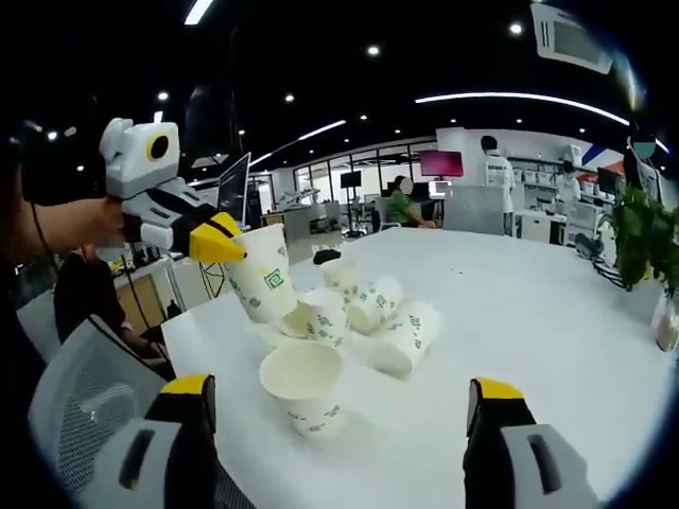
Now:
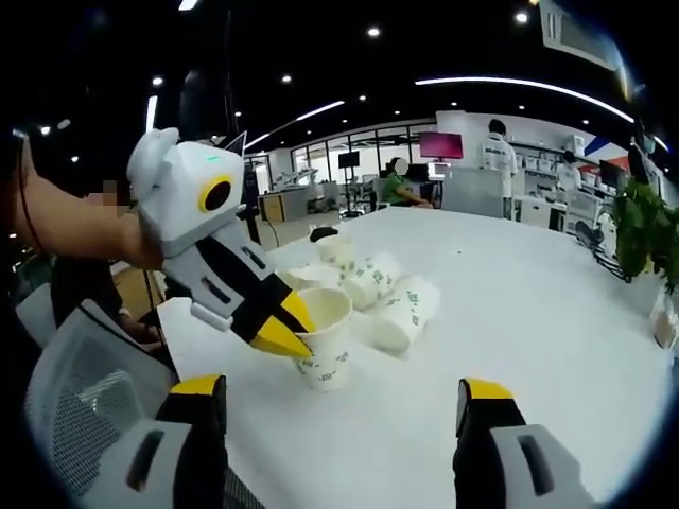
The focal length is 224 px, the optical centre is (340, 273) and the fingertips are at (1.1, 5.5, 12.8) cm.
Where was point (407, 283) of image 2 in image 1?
[410, 307]
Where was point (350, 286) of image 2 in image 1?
[354, 311]
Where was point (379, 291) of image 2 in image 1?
[382, 314]
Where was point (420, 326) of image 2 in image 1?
[423, 349]
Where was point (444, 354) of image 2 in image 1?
[445, 375]
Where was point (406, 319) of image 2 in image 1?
[409, 343]
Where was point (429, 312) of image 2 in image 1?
[431, 335]
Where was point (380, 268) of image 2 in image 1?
[383, 293]
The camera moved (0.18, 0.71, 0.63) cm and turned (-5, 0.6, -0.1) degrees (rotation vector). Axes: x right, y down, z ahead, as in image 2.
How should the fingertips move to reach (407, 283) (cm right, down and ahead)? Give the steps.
Same point in image 1: (410, 307)
Lens distortion: small
With the camera's turn undone = (410, 307) rotated by (5, -0.6, 0.1) degrees = (407, 287)
Shift in y = 287 − 283 = 4 px, too small to triangulate
Depth ≈ 27.4 cm
Right of the camera ≈ 8.5 cm
Down from the camera ≈ 1.2 cm
Offset = (right, down, depth) − fingertips = (8.5, 1.2, 27.4) − (1.1, 5.5, 12.8) = (7.4, -4.3, 14.6) cm
Would closing now pinch that exact spot? no
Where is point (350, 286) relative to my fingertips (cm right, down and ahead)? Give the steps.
Same point in image 1: (354, 311)
Lens distortion: small
With the camera's turn undone = (354, 311) rotated by (5, -0.6, 0.1) degrees = (351, 291)
Shift in y = 291 − 286 = 5 px, too small to triangulate
Depth ≈ 33.3 cm
Right of the camera = (x − centre x) × depth ÷ focal length = (350 − 340) × 33.3 ÷ 224 = 1.5 cm
Down from the camera = (y − centre y) × depth ÷ focal length = (286 − 273) × 33.3 ÷ 224 = 1.9 cm
Offset = (right, down, depth) − fingertips = (1.5, 1.9, 33.3) − (1.1, 5.5, 12.8) = (0.4, -3.6, 20.5) cm
Would closing now pinch that exact spot? no
